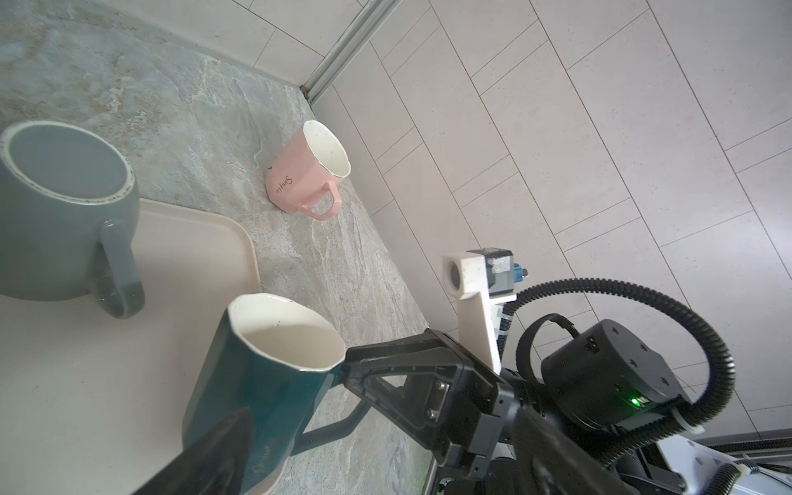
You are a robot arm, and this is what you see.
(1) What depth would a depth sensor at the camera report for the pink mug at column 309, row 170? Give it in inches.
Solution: about 13.9 inches
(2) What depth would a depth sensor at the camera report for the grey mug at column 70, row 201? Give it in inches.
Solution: about 6.0 inches
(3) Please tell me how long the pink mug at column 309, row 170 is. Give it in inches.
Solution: about 4.8 inches
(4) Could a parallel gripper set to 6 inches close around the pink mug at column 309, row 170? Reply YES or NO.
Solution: YES
